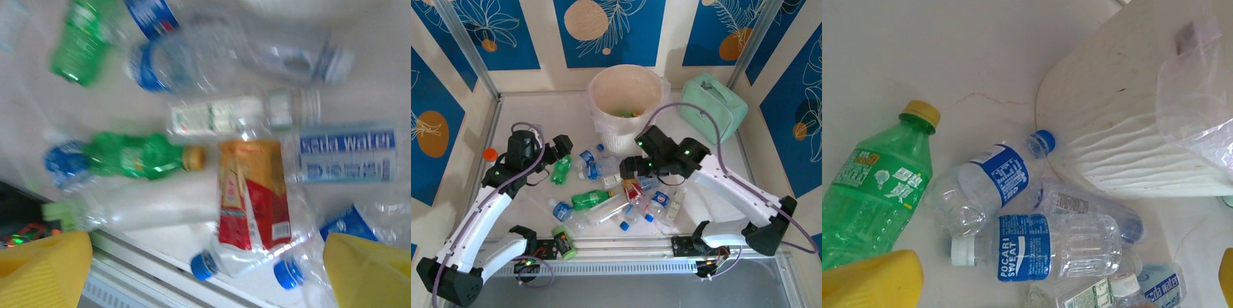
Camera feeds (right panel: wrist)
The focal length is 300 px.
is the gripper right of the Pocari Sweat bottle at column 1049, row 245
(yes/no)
yes
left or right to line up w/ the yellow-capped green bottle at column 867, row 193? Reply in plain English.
To line up with the yellow-capped green bottle at column 867, row 193, the gripper must shift left.
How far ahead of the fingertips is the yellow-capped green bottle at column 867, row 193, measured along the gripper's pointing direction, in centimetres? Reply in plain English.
Looking down the gripper's axis, the fingertips are behind the yellow-capped green bottle at column 867, row 193 by 10.3 cm.
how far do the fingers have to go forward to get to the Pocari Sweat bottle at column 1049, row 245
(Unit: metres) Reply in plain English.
Counting only the direction the gripper points, the Pocari Sweat bottle at column 1049, row 245 is ahead of the jaw tips by 0.139 m.
